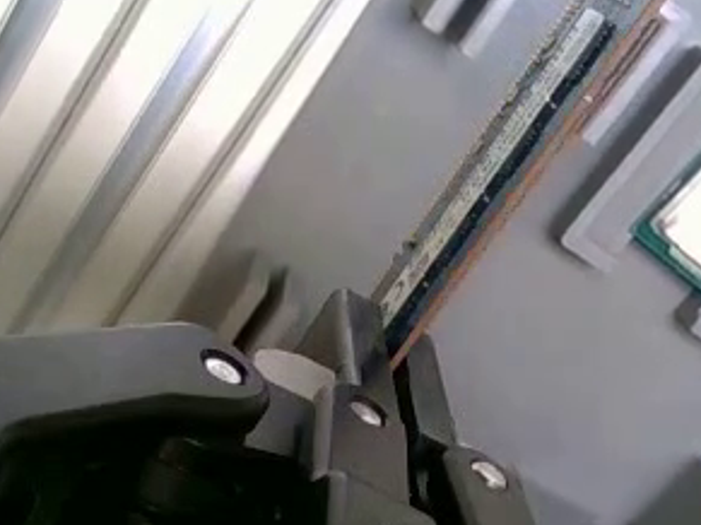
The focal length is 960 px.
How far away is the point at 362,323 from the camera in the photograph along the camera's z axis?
0.147 m

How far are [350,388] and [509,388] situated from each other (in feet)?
0.550

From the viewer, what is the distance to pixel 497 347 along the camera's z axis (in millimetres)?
278

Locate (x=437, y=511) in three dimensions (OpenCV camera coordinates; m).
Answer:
(0.011, 0.031, 0.114)

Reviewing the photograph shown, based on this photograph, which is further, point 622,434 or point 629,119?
point 622,434

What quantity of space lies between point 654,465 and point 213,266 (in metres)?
0.149

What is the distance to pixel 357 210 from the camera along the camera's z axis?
0.261 m

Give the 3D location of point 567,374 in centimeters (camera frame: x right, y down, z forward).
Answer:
(6.4, 3.3, 28.1)

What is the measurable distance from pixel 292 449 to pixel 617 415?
0.656ft

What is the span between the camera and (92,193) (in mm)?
263

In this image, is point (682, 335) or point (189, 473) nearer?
point (189, 473)

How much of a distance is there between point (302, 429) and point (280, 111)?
0.153 metres

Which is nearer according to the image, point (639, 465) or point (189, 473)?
point (189, 473)

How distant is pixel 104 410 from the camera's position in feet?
0.291

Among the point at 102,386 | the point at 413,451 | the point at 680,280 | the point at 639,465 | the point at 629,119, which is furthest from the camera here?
the point at 639,465

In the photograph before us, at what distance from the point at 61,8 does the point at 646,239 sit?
16.1 centimetres

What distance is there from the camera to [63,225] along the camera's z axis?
26.7 cm

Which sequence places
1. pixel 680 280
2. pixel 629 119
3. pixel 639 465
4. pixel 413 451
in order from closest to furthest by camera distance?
pixel 413 451 < pixel 629 119 < pixel 680 280 < pixel 639 465

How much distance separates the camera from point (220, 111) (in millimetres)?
256

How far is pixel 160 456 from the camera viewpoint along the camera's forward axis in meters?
0.099

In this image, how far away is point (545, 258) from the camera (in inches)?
10.54

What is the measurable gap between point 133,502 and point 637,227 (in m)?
0.186

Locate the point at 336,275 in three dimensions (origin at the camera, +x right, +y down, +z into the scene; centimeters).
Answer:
(-0.4, 0.4, 26.8)
